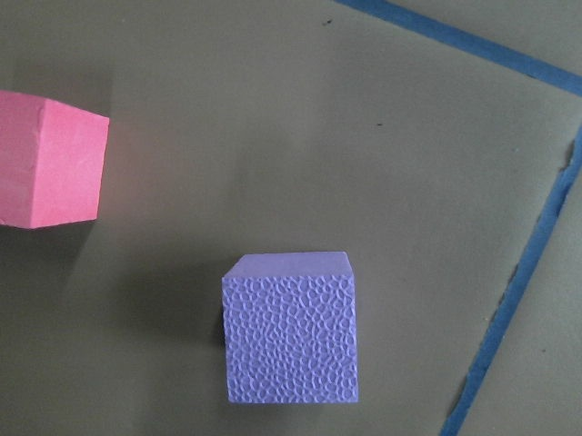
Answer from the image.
- If the small purple foam cube at (x=291, y=341)'s image x-coordinate (increasing rightward) were mistakenly reported using the red-pink foam cube at (x=51, y=163)'s, would the value be too large or too small?
- too small
- To move the red-pink foam cube at (x=51, y=163) toward the middle of the image, do I slide it left or right?
- right
